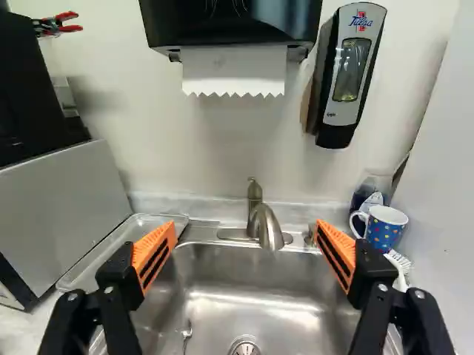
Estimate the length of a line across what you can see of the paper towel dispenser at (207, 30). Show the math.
Real size: about 28.9 cm
Endpoints: (145, 30), (317, 30)
Apparent size = 317 - 145 = 172 px
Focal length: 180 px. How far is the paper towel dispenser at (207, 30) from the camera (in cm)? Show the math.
Distance from the camera = focal length * real size / apparent size = 180 * 28.9 / 172 = 30.2 cm
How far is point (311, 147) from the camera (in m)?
0.562
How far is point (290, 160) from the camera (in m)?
0.590
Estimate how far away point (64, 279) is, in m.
0.443
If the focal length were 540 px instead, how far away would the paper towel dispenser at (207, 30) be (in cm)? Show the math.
Distance from the camera = focal length * real size / apparent size = 540 * 28.9 / 172 = 90.7 cm
